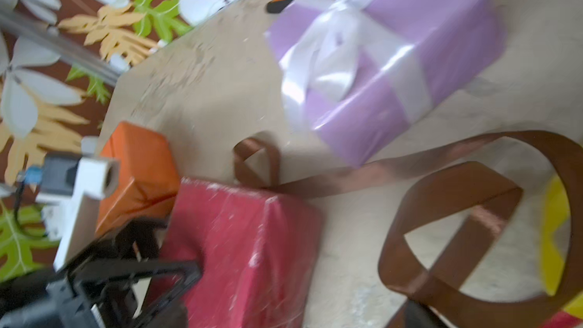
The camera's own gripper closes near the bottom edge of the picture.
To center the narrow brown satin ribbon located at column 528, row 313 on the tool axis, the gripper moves 136 millimeters right and 52 millimeters down.
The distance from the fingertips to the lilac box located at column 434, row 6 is 178 millimeters.
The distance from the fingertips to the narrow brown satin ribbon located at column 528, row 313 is 151 millimeters.
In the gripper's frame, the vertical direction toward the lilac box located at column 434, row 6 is up.
